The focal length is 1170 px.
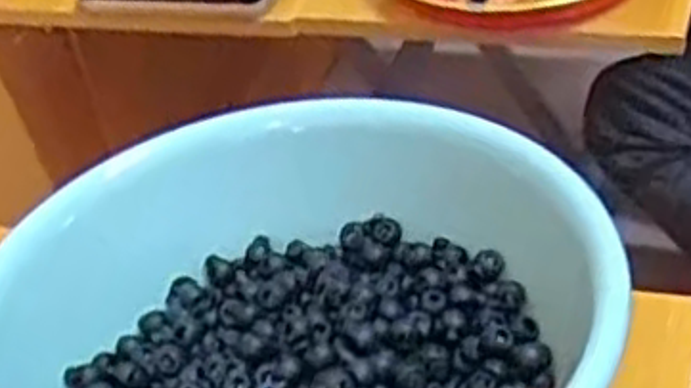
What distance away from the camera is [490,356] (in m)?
0.553

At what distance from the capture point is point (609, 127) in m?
1.088

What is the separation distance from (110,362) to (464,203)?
0.204 m

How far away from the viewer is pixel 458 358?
1.823 ft

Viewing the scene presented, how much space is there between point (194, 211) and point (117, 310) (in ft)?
0.222

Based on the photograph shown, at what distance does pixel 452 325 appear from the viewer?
1.901 ft

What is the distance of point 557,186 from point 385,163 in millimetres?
101

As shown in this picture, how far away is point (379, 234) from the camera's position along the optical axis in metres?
0.650

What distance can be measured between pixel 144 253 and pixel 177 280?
0.088 ft

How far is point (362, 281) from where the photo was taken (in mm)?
613

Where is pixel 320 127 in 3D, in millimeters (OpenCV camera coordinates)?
(-13, -35, 622)

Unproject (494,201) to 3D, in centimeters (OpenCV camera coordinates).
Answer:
(7.8, 0.4, 60.8)

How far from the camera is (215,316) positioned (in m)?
0.623

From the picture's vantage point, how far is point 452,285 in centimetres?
60.4

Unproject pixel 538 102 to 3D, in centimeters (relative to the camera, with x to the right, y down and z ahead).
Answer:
(21.6, -10.2, 130.2)

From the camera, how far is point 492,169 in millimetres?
601
